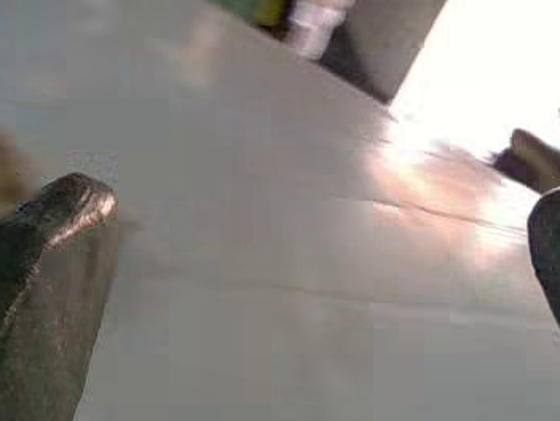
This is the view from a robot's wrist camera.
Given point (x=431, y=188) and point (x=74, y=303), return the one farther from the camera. point (x=431, y=188)
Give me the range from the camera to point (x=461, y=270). 421 mm
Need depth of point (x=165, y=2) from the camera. 688 mm
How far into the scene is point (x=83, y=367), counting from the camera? 89 mm
